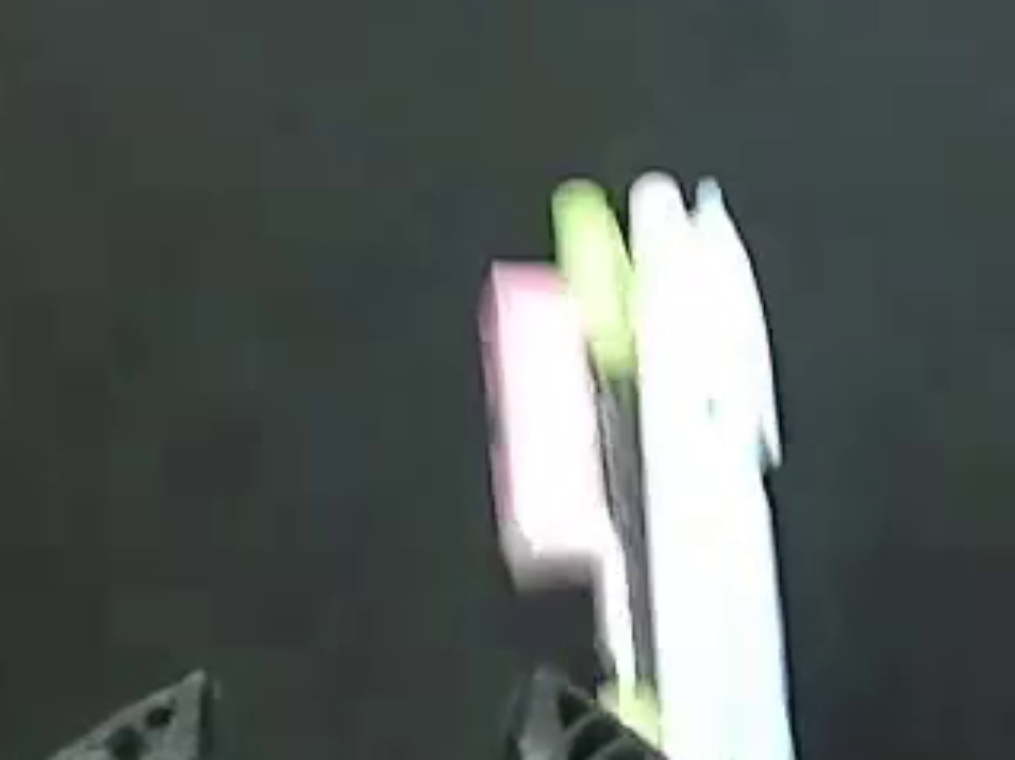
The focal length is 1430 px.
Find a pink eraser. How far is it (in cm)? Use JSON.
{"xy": [544, 477], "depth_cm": 28.0}
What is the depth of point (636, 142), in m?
0.318
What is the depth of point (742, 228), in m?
0.309
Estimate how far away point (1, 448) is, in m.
0.279
